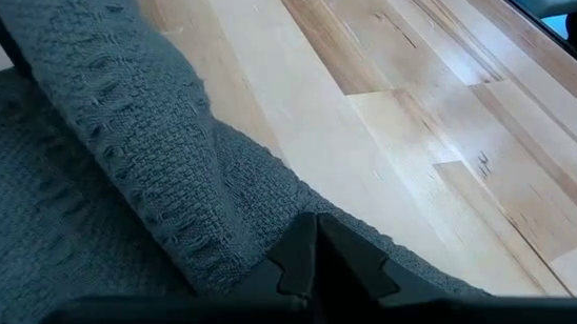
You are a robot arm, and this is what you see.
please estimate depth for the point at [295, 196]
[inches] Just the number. 4.6
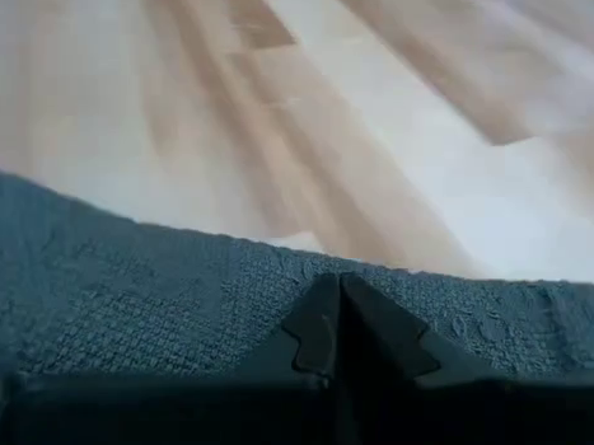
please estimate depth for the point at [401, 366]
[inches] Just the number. 2.4
